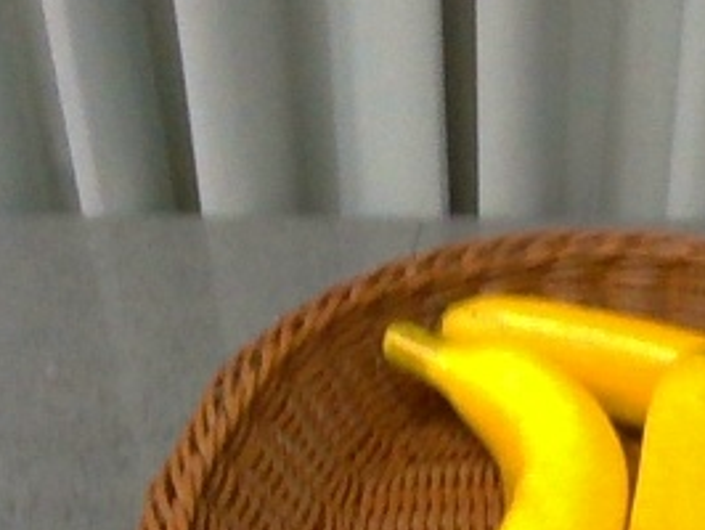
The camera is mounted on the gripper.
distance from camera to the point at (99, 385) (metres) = 0.484
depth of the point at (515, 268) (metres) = 0.429
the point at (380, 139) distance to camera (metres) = 0.663
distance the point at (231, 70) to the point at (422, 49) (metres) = 0.113
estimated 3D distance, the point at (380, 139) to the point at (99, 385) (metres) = 0.257
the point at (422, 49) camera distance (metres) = 0.630
